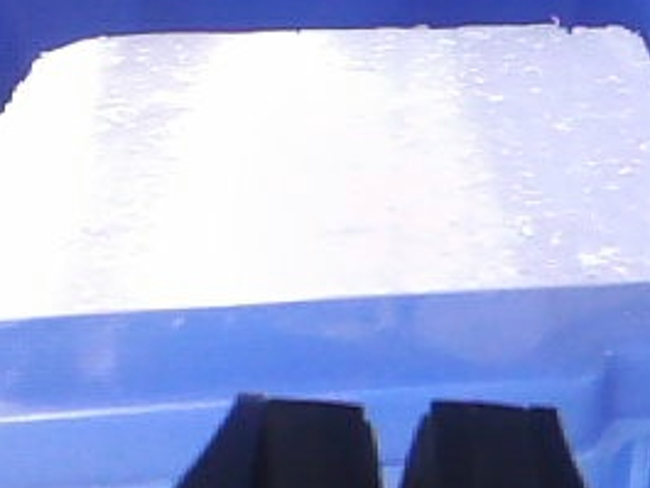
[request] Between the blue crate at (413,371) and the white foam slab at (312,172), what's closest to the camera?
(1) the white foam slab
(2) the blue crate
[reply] (2)
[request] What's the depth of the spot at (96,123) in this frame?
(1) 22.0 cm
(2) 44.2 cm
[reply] (2)
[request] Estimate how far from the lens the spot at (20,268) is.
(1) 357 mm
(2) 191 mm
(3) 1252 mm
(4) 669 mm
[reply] (1)
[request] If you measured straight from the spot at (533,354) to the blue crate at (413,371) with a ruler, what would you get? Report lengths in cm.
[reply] 1.6 cm
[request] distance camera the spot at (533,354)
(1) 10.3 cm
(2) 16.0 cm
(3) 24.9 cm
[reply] (2)
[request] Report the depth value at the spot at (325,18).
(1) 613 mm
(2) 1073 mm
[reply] (1)
